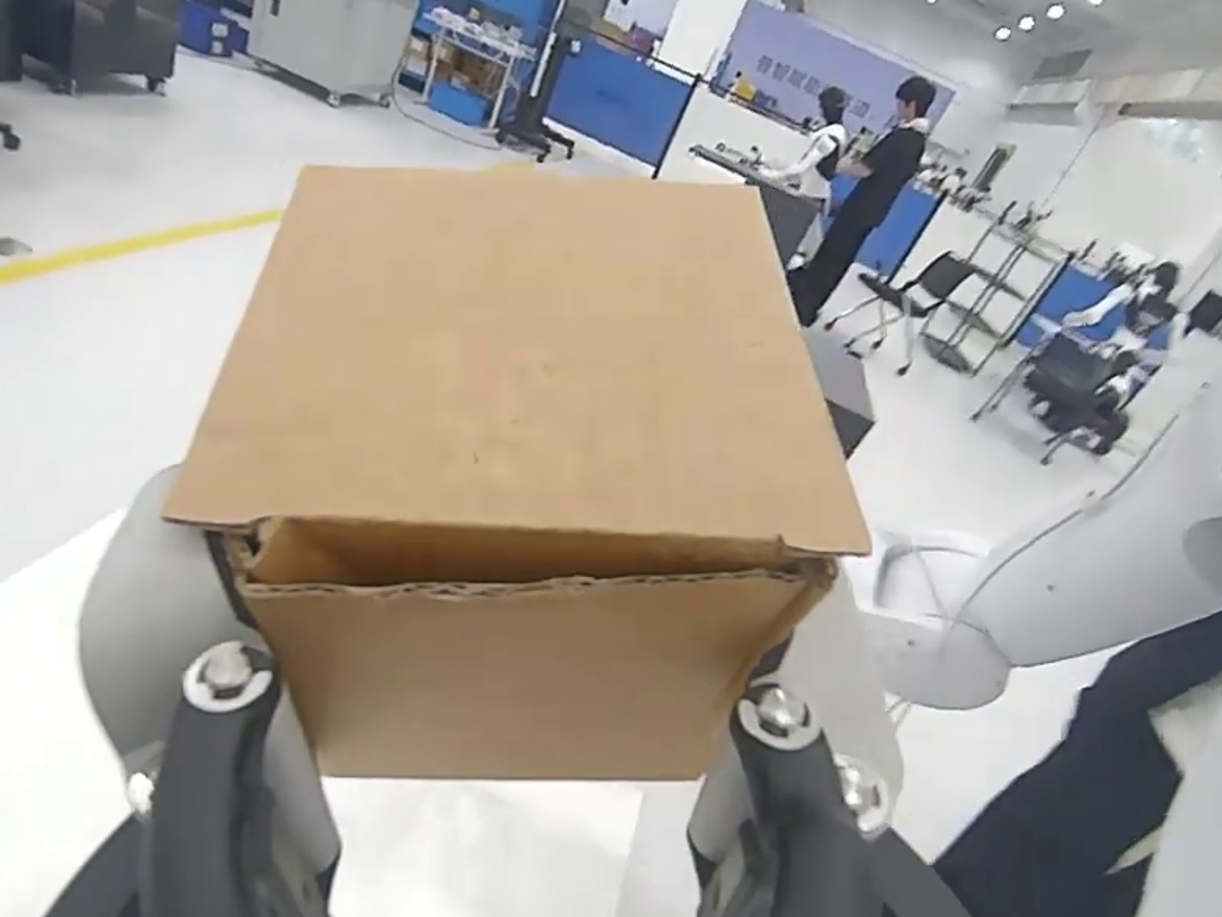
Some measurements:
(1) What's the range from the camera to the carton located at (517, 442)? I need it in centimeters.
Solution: I'd estimate 9.6 cm.
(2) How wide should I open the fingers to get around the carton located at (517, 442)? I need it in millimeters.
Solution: Somewhere near 84 mm.
